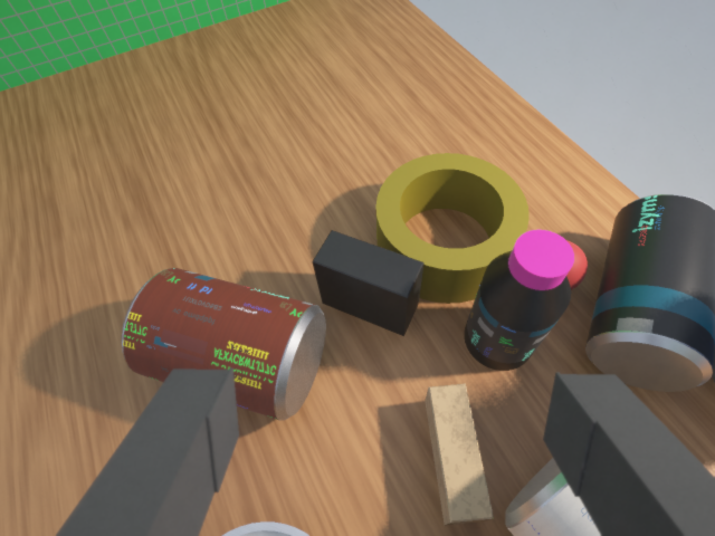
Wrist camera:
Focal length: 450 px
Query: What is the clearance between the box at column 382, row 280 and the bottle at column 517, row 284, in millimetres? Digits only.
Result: 38
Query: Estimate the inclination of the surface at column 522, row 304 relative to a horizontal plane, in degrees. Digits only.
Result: 62
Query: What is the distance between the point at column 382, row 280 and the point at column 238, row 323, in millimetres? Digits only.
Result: 92
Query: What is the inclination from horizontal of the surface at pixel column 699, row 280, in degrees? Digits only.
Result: 20
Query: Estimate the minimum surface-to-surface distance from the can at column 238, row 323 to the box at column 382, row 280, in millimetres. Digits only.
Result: 21
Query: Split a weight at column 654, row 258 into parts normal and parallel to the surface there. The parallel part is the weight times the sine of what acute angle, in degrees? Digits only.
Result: 26
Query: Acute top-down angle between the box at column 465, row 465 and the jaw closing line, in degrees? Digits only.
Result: 85
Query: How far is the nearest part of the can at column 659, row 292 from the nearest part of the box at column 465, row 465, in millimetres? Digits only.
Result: 85
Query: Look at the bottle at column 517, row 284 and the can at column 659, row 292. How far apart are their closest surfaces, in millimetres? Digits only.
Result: 25
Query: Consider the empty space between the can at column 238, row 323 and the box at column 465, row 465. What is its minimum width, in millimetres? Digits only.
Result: 76
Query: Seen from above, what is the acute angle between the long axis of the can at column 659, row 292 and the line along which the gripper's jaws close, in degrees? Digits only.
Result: 65
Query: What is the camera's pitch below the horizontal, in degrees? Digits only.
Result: 58
